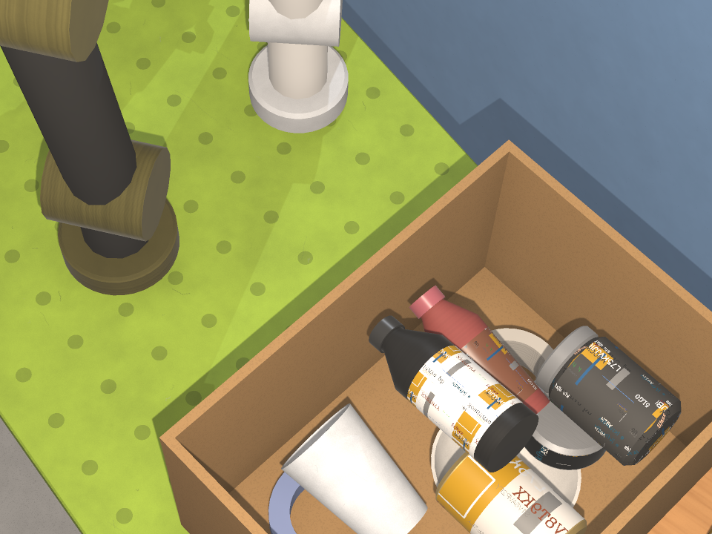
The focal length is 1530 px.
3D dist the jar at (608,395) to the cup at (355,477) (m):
0.2
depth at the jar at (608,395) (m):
1.3
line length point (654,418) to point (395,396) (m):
0.3
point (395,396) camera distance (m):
1.5
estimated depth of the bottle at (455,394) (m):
1.2
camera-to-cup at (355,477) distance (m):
1.3
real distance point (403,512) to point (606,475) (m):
0.2
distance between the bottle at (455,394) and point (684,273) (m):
0.8
